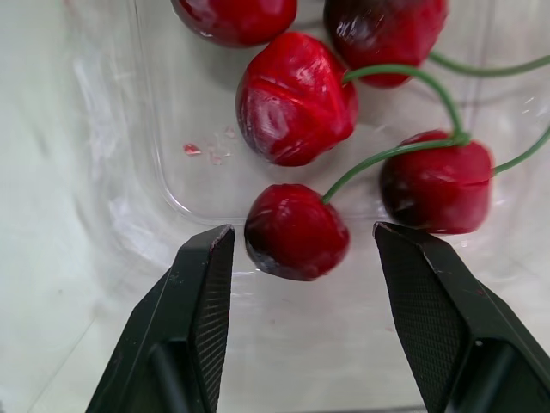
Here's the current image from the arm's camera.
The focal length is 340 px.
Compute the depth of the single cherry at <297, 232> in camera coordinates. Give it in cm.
9.2 centimeters
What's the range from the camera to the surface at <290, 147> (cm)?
8.4 centimeters
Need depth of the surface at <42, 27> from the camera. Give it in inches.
3.6 inches
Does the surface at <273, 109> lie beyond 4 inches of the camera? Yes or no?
No
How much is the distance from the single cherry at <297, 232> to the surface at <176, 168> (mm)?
44 millimeters
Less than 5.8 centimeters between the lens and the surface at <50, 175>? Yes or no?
No
